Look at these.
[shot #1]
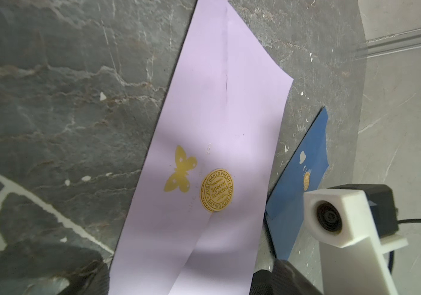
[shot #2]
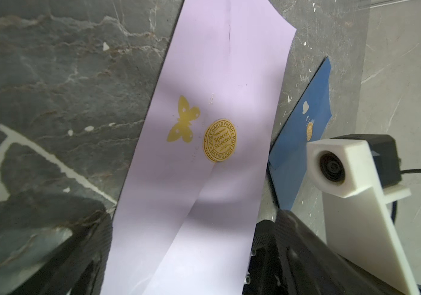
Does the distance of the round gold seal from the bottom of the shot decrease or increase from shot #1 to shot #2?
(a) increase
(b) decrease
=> (a) increase
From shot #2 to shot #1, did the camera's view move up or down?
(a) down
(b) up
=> (b) up
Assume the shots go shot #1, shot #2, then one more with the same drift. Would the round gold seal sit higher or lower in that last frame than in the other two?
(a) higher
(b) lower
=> (a) higher
